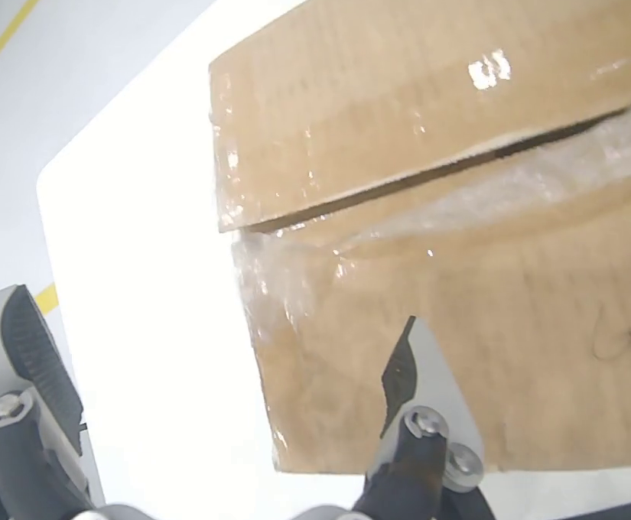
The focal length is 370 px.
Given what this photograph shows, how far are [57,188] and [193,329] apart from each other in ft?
1.059

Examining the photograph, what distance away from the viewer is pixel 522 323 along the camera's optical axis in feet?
0.441

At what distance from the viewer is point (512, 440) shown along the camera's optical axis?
13.4 centimetres

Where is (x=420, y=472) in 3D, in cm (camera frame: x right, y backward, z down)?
(2.4, -8.4, 4.8)

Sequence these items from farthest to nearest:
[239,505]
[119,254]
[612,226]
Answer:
[119,254] → [239,505] → [612,226]

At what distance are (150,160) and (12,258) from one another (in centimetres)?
156.0

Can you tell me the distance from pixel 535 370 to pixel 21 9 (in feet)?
8.414

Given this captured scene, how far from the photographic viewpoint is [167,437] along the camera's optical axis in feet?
1.242

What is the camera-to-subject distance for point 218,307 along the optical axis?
0.384 m

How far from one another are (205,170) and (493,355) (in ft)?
1.166

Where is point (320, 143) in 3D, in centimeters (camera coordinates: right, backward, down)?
(0.2, -17.8, -5.3)

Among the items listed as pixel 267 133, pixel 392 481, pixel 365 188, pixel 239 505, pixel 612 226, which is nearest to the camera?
pixel 392 481

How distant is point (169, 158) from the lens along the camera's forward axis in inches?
16.77

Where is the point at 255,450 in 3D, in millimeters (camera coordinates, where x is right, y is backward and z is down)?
(-58, -350, 192)

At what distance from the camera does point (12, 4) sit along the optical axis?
169.5cm

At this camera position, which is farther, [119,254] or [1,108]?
[1,108]

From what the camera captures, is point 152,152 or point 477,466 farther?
point 152,152

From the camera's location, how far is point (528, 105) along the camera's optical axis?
0.146 metres

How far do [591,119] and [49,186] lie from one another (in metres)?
0.611

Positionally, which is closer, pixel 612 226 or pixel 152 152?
pixel 612 226

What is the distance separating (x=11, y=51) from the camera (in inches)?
64.50

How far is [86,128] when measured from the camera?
1.566 ft

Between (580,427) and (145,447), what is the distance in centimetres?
41.5
